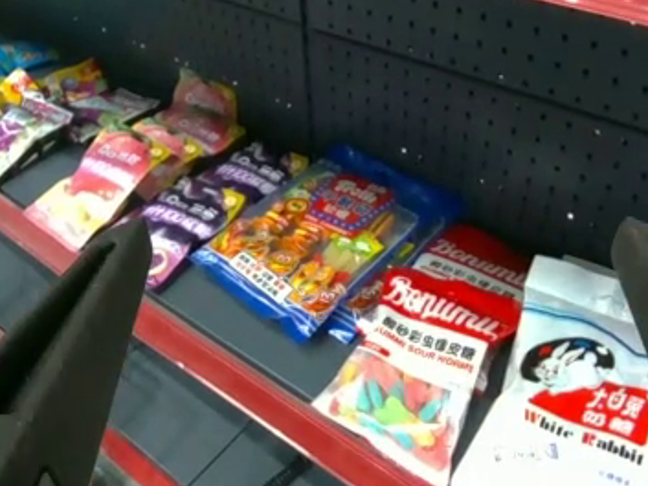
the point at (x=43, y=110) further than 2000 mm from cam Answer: No
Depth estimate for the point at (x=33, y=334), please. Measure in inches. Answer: About 3.6 in
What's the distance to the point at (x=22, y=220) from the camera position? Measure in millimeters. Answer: About 726 mm
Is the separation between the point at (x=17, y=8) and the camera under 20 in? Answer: No
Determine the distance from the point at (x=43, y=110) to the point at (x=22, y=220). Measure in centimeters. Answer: About 19.4 cm
